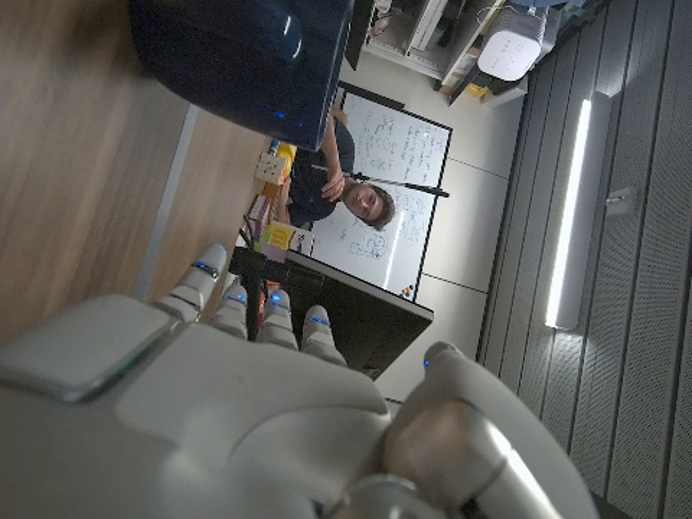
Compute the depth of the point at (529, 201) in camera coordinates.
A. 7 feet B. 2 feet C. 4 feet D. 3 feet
A
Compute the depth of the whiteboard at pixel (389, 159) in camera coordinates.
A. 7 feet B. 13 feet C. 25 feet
A
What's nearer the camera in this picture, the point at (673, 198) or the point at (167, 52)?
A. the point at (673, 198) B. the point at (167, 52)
B
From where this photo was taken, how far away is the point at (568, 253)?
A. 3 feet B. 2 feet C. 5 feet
C
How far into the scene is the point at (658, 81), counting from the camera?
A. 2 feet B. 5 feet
B
